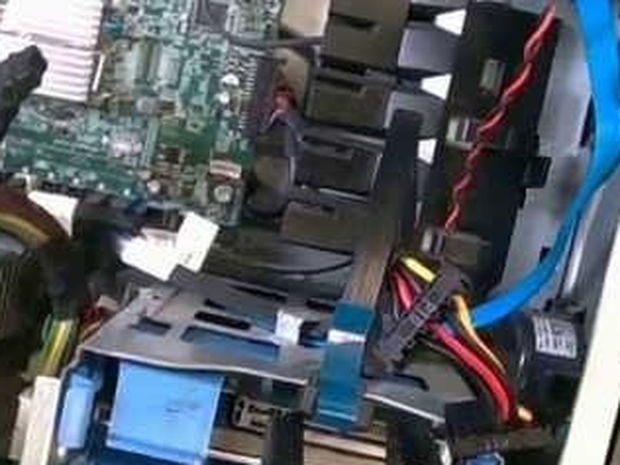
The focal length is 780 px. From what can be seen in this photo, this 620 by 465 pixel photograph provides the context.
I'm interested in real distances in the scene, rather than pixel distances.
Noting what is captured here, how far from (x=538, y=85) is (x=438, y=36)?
0.035 meters

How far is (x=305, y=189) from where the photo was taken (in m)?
0.260

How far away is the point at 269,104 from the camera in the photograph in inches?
12.71

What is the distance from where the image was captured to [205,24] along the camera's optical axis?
1.066 feet

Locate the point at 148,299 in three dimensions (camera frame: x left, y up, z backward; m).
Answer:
(0.054, -0.022, -0.258)

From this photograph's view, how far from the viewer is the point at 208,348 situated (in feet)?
0.732

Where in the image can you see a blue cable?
(603, 122)

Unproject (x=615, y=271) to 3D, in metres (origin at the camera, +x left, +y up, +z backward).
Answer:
(-0.071, -0.009, -0.182)

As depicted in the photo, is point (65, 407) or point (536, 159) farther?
point (536, 159)

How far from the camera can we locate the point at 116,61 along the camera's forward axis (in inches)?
12.85

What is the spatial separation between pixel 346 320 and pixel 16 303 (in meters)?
0.196

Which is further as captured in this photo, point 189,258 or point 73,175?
point 73,175

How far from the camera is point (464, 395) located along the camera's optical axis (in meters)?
0.223

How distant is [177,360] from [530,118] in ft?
0.431

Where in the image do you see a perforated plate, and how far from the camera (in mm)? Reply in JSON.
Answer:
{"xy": [191, 316], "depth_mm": 252}

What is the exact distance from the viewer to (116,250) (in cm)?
28.1

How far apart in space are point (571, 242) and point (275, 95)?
15.4cm

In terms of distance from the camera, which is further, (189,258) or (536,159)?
(189,258)

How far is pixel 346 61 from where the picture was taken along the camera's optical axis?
25.4 cm
